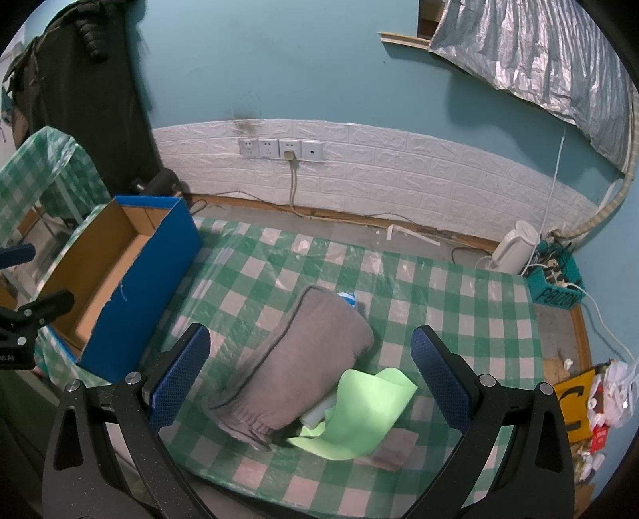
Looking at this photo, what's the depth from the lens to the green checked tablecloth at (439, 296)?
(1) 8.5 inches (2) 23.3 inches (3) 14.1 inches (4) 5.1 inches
3
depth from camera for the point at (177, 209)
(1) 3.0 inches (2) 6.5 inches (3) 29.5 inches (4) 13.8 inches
4
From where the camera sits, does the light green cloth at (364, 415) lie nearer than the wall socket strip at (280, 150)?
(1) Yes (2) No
1
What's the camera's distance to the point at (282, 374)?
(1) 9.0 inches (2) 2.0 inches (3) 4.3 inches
1
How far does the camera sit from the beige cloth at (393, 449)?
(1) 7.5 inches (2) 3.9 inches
1
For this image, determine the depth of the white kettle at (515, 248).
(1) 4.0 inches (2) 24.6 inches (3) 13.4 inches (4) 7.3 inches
2
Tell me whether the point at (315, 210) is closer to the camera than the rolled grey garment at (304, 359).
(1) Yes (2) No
2
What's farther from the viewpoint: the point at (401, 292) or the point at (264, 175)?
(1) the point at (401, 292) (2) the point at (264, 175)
2
